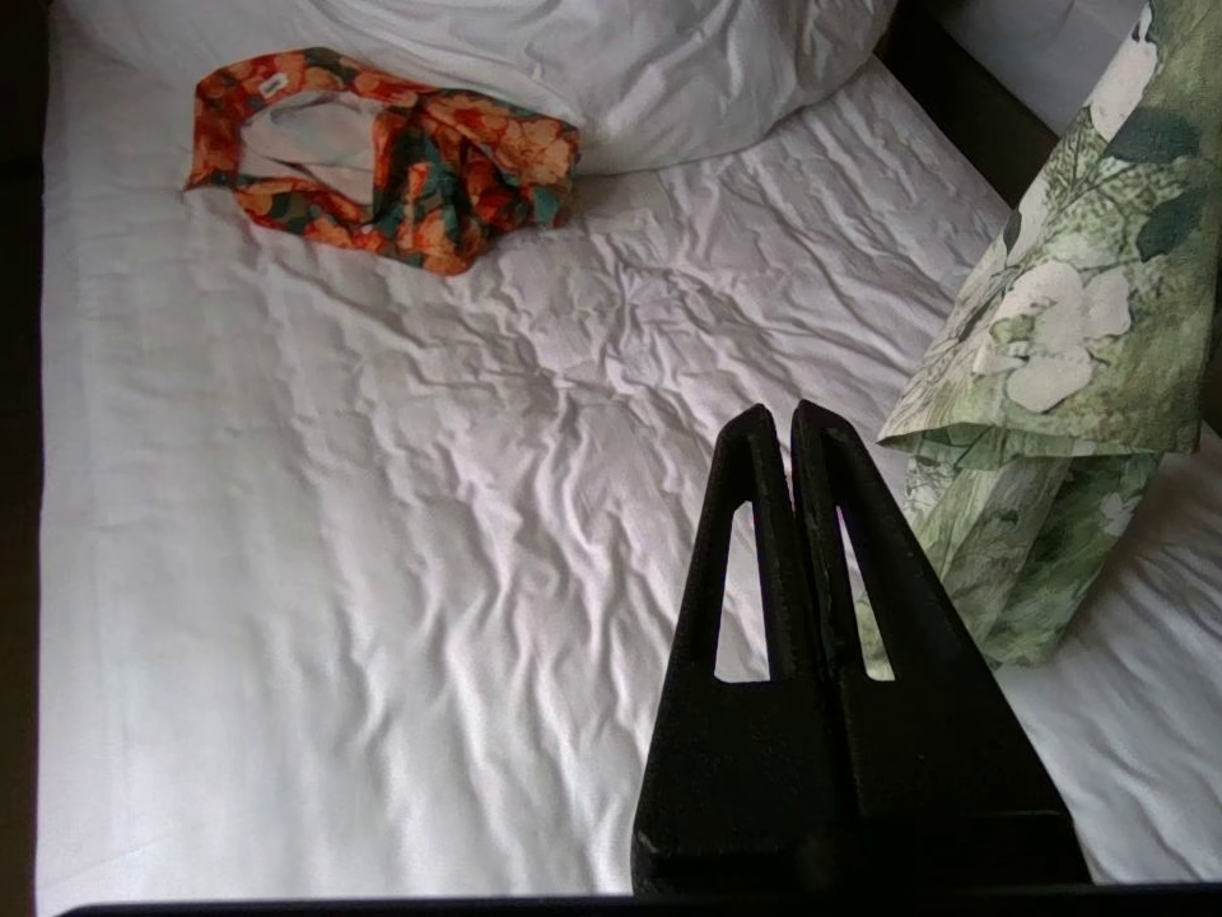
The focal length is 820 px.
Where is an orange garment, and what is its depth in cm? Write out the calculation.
Position in the image: (404, 164)
Opposite edges: (194, 108), (566, 217)
Size in the image = √((566 - 194)² + (217 - 108)²) = 388 px
Real size ≈ 45.9 cm
Depth = focal length · real size / size in the image = 820 · 45.9 / 388 = 97.0 cm
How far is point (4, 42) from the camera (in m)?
1.542
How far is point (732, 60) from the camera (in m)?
1.050
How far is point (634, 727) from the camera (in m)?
0.670
